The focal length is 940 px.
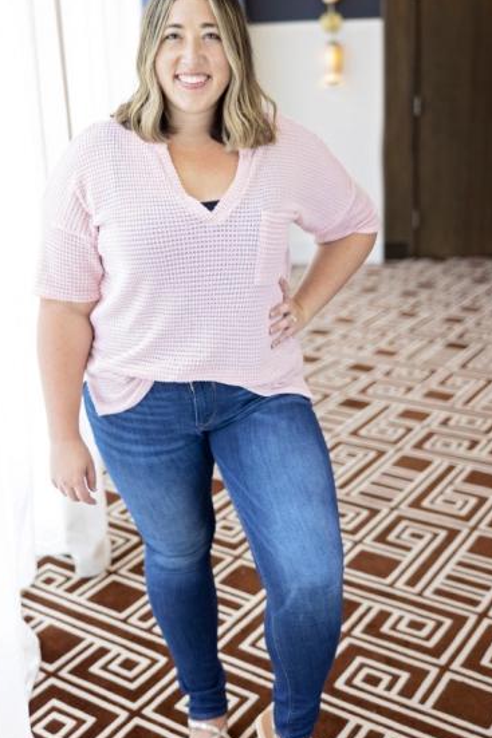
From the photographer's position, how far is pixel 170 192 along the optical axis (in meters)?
1.57

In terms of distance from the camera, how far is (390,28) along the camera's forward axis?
251 inches

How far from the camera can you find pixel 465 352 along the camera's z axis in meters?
4.76

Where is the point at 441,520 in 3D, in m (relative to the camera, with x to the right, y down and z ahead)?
(0.63, 0.49, 3.09)

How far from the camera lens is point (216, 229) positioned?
158 cm

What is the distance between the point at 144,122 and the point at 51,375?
0.48m

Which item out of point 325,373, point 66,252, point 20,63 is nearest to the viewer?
point 66,252

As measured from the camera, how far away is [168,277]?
1577 millimetres

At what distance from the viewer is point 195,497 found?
5.70 feet

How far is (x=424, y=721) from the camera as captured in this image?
2.17m

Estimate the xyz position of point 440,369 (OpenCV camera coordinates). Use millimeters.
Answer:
(927, -1, 4543)

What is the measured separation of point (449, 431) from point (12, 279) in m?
2.00

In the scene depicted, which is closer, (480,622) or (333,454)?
(480,622)

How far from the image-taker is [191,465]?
171cm

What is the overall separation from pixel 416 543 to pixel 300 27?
4491 mm

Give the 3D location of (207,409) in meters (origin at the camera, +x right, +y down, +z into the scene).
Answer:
(-0.07, 0.07, 1.65)

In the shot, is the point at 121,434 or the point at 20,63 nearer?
the point at 121,434

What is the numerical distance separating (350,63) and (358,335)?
236 centimetres

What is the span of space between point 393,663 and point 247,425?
102 cm

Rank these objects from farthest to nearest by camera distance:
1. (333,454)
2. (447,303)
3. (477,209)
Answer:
1. (477,209)
2. (447,303)
3. (333,454)

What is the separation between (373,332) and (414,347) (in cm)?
34

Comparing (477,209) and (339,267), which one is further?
(477,209)

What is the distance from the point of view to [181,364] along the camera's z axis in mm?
1611
